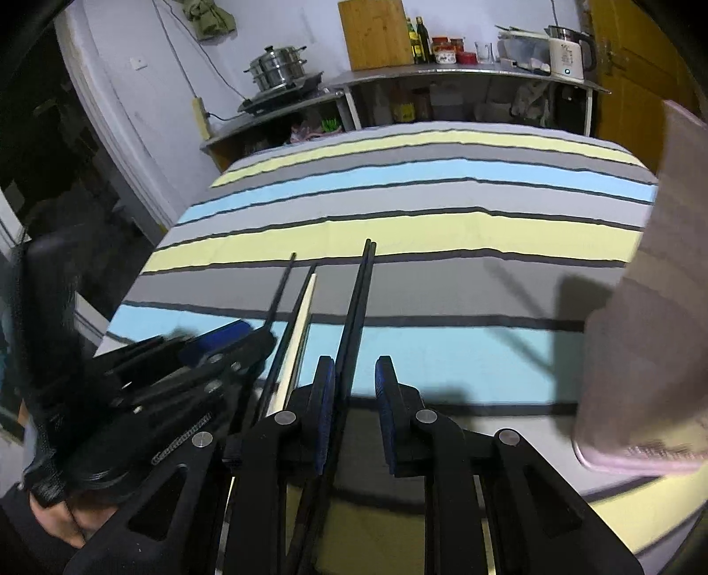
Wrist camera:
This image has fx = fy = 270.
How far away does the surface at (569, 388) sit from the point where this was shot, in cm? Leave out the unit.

10.4

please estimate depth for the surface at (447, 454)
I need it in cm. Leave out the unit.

6.1

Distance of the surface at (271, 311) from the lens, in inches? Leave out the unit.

7.7

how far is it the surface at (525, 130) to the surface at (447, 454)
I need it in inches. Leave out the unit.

16.9

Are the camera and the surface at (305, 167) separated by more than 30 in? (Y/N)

N

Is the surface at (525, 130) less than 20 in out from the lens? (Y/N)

Y

